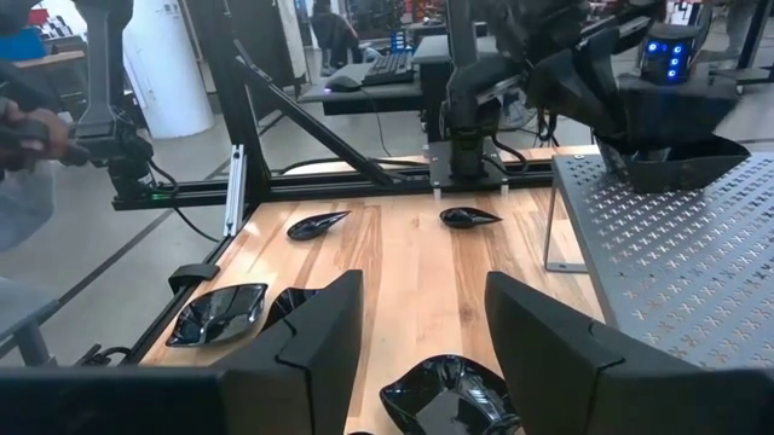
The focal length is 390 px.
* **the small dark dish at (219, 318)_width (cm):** 9
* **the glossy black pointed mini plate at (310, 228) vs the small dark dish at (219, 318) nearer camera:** small dark dish
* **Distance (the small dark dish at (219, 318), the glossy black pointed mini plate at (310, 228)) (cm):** 21
